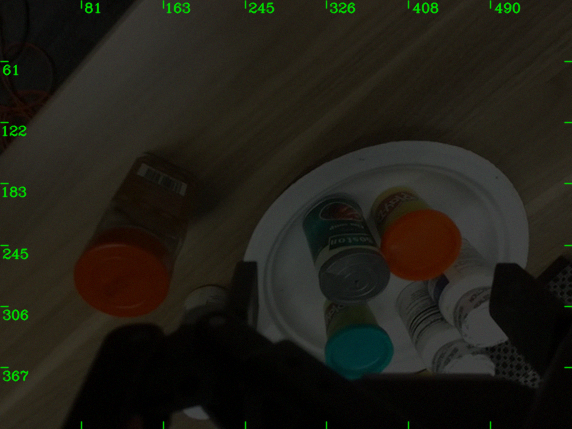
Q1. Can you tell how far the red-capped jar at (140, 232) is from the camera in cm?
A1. 21.1 cm

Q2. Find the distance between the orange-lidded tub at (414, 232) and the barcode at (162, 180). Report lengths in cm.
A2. 15.7 cm

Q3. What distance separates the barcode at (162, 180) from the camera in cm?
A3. 26.7 cm

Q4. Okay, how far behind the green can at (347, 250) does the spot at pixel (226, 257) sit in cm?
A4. 7.2 cm

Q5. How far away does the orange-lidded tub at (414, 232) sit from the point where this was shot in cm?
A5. 26.8 cm

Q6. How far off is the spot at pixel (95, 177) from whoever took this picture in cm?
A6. 29.5 cm

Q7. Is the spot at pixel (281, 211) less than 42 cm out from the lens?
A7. yes

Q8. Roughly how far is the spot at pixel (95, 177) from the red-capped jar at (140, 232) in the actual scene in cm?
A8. 10.7 cm

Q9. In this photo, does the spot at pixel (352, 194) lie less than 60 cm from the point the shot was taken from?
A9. yes

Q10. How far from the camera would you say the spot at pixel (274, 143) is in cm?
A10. 29.2 cm

